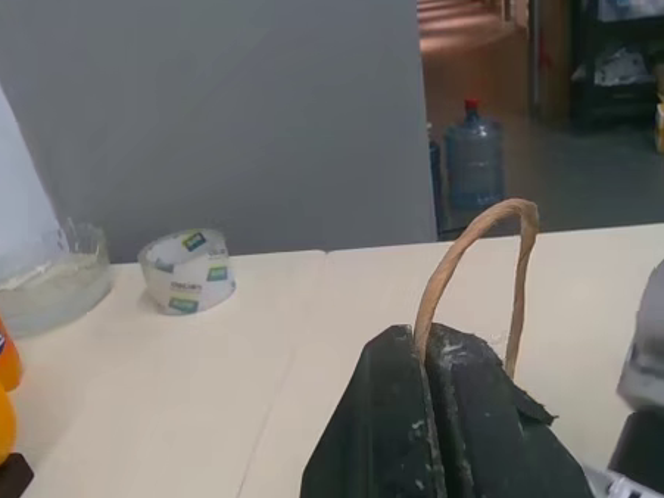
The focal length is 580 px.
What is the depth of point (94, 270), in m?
0.626
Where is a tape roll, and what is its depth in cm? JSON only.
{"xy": [187, 265], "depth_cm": 57.4}
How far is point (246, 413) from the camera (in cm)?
45.1
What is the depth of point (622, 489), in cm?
17.9
